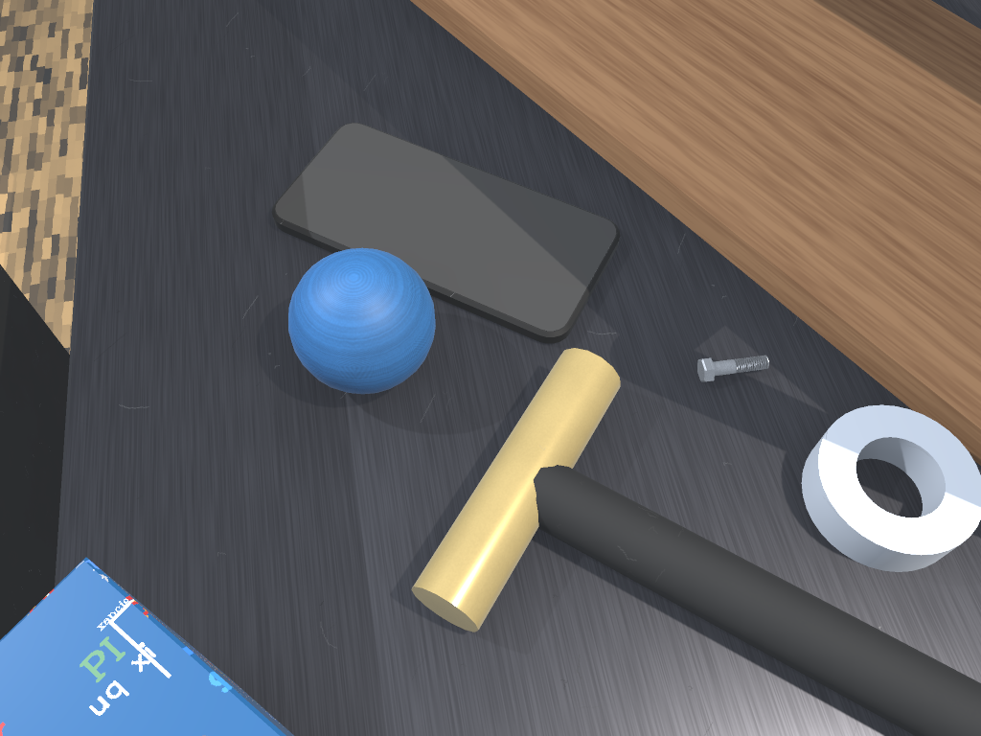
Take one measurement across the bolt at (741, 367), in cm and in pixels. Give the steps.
Actual span ≈ 3.0 cm
Endpoints: (697, 370), (768, 366)
Apparent span = √((768 - 697)² + (370 - 366)²) = 71 px
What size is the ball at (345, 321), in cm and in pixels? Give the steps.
Actual span ≈ 5.4 cm
Endpoints: (288, 321), (434, 321)
Apparent span = 434 - 288 = 146 px
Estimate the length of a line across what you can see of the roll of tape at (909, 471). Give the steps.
Actual span ≈ 6.3 cm
Endpoints: (835, 546), (950, 431)
Apparent span = √((950 - 835)² + (546 - 431)²) = 163 px
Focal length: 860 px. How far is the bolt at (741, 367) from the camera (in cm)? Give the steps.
Distance = focal length × actual span / apparent span = 860 × 3.0 / 71 = 36.3 cm
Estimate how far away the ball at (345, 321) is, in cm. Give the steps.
Distance = focal length × actual span / apparent span = 860 × 5.4 / 146 = 31.8 cm
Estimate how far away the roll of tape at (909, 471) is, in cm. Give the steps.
Distance = focal length × actual span / apparent span = 860 × 6.3 / 163 = 33.2 cm
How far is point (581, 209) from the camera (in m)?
0.394
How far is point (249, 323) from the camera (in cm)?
36.9
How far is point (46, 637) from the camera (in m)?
0.178
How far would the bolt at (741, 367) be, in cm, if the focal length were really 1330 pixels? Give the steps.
Distance = focal length × actual span / apparent span = 1330 × 3.0 / 71 = 56.2 cm
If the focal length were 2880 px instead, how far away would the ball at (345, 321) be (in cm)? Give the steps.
Distance = focal length × actual span / apparent span = 2880 × 5.4 / 146 = 106.5 cm
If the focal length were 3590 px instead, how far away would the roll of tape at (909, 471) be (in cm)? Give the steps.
Distance = focal length × actual span / apparent span = 3590 × 6.3 / 163 = 138.8 cm
